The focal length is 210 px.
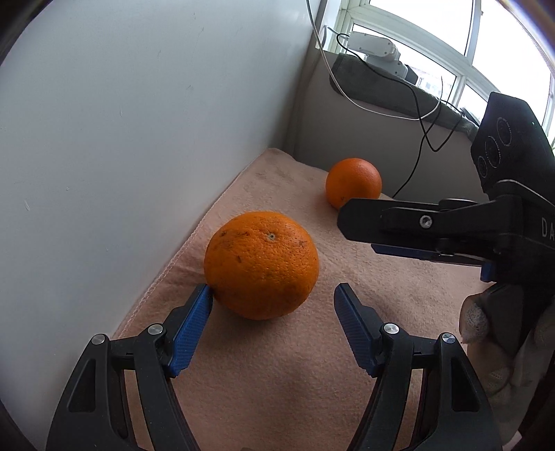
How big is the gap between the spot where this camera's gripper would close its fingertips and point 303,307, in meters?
0.034

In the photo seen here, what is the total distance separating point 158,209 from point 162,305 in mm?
61

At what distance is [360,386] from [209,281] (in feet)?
0.397

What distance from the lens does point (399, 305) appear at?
0.158 meters

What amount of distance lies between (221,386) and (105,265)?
9.0 centimetres

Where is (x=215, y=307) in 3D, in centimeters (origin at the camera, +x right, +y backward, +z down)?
(-3.8, -13.1, 5.0)

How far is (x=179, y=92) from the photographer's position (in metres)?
0.084

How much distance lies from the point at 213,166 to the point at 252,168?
0.094 meters

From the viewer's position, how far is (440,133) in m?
0.293

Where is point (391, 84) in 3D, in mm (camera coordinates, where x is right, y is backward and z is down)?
(218, -279, -270)

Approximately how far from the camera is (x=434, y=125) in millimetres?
289

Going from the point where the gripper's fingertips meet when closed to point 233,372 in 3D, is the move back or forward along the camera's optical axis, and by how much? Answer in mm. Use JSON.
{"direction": "back", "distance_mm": 28}

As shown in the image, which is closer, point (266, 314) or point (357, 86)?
point (266, 314)

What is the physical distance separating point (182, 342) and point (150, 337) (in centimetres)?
1.4

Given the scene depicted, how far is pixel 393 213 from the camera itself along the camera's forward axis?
0.070m

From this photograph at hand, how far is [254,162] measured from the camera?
0.266 metres

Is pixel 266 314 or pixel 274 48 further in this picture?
pixel 274 48

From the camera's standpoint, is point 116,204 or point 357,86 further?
point 357,86

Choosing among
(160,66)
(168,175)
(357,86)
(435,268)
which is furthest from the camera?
(357,86)

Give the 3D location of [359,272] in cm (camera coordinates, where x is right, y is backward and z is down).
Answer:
(7.7, -17.7, 3.7)

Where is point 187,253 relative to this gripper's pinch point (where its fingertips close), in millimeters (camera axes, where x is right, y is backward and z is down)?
(-63, -16, -18)

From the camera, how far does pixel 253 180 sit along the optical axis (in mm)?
236

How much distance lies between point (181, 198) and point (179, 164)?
0.085ft

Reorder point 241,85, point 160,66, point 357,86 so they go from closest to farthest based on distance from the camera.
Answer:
1. point 160,66
2. point 241,85
3. point 357,86

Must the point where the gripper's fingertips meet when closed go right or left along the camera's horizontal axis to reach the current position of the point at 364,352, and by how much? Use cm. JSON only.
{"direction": "right", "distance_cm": 3.5}

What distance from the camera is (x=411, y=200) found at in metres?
0.399

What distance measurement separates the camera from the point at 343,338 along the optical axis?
0.430 feet
